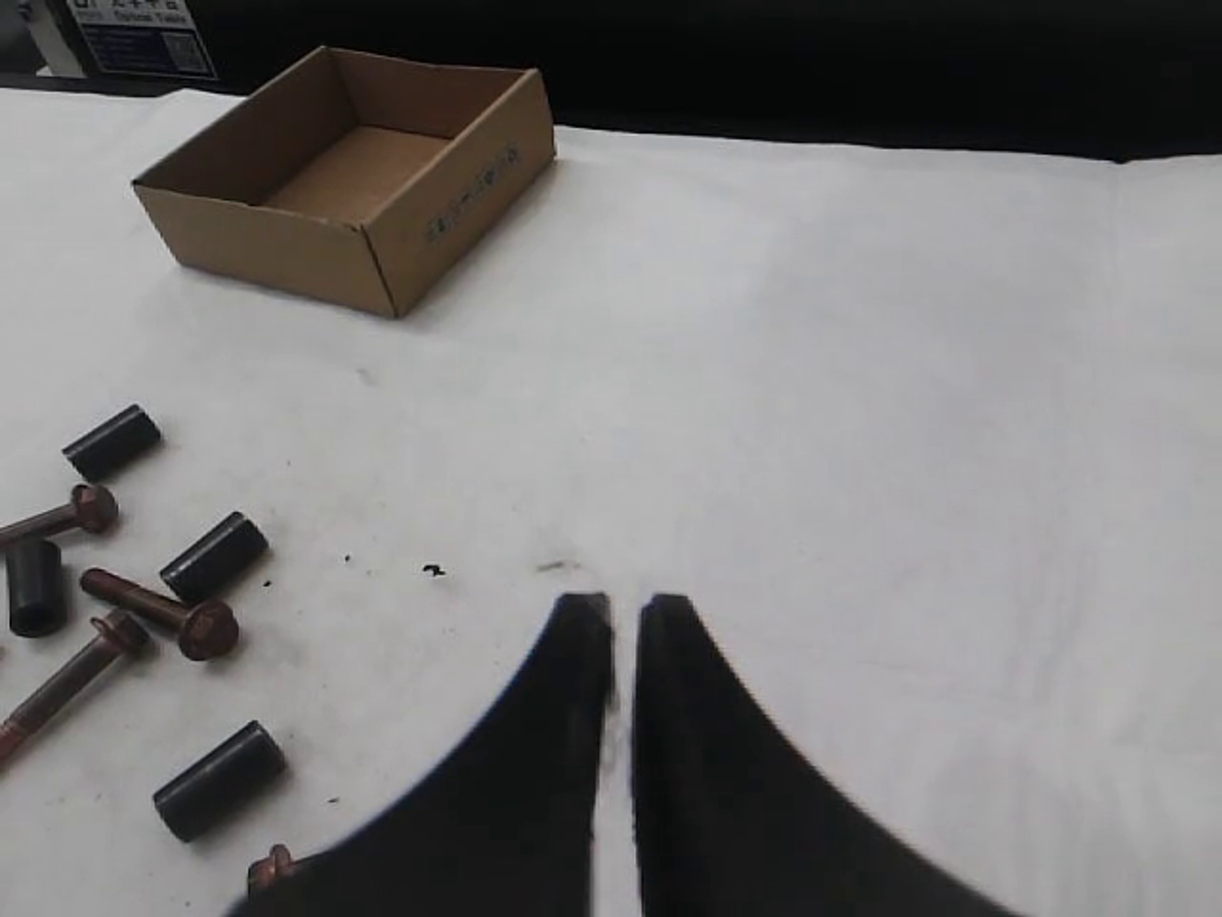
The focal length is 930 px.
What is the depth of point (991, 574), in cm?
30.6
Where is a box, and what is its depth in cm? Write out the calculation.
Location: (442, 218)
Opposite edges: (159, 162), (518, 199)
Size in the image = √((518 − 159)² + (199 − 162)²) = 361 px
Actual size ≈ 18.2 cm
Distance = focal length × actual size ÷ size in the image = 930 × 18.2 ÷ 361 = 46.9 cm
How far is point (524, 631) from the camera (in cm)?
31.6
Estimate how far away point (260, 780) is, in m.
0.28
